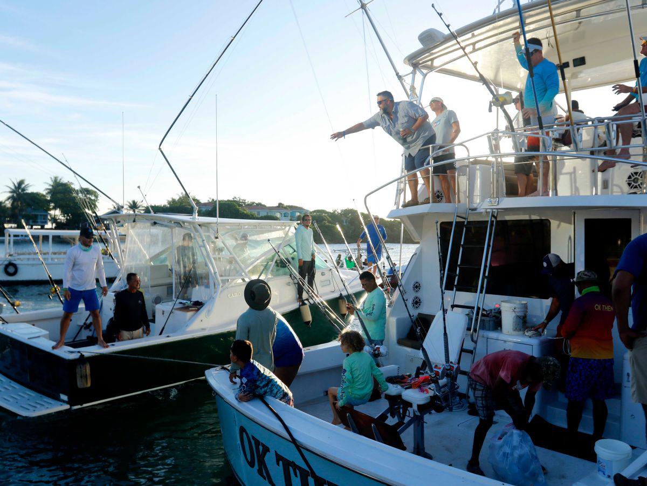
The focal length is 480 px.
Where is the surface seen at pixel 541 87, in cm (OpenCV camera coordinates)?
(255, -183, 559)

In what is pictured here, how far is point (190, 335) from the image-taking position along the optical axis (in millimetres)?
7891

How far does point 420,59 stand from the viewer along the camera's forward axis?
7043 millimetres

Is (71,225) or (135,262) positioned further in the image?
(71,225)

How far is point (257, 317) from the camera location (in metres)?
4.92

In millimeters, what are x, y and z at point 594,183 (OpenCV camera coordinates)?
(2806, -616, 4918)

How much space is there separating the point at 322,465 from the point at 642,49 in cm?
486

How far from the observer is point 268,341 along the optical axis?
4941 mm

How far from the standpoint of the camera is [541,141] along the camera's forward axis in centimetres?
494

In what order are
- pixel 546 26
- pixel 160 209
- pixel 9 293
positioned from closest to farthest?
pixel 546 26, pixel 9 293, pixel 160 209

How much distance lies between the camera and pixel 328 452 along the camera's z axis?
10.3 feet

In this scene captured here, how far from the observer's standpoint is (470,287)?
5.90 metres

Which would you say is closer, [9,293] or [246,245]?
[246,245]

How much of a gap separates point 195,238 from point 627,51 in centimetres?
757

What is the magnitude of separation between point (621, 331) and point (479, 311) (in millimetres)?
2219

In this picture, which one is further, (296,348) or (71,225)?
(71,225)

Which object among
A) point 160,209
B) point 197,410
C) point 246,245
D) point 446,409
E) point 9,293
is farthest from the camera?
point 160,209

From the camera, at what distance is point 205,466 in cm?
583

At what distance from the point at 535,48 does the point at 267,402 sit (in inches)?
190

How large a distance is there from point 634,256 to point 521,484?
5.88ft

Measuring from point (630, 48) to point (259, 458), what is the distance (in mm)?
7530

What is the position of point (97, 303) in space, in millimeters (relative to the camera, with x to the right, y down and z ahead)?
(-3461, 928, 7281)

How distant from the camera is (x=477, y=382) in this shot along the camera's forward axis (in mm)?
3826
